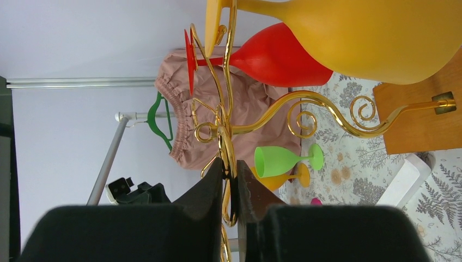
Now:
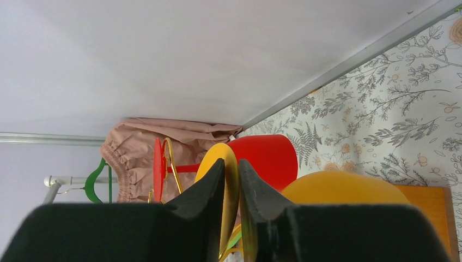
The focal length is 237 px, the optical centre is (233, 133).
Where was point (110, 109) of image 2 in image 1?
[157, 40]
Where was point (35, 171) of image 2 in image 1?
[107, 112]
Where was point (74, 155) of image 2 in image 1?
[136, 96]
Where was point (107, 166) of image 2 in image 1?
[163, 100]
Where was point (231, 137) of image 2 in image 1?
hidden
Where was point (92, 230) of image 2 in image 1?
on the gripper
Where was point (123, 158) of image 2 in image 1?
[177, 90]
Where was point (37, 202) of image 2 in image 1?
[114, 137]
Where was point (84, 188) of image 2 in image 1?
[147, 121]
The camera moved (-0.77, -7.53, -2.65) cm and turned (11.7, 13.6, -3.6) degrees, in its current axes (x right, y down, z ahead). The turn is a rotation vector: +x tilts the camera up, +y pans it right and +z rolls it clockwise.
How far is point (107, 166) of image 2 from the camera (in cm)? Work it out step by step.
Same point in image 1: (163, 100)
Lens distortion: small
Corrected for the turn = (163, 100) rotated by (-11.7, -13.6, 3.6) degrees = (98, 141)
Parallax in y = 141 - 166 = -25 px
Pixels from centre = 141 - 133 = 8 px
Depth = (focal length · move down - pixels from centre · move ahead) / parallax = (237 · (-7.53) - 8 · (-2.65)) / (-25) = (-1784.61 - (-21.2)) / (-25) = -1763.41 / (-25) = 70.5 cm
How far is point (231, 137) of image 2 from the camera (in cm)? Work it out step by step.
Same point in image 1: hidden, so can't triangulate
Depth by eye ≈ 83.0 cm
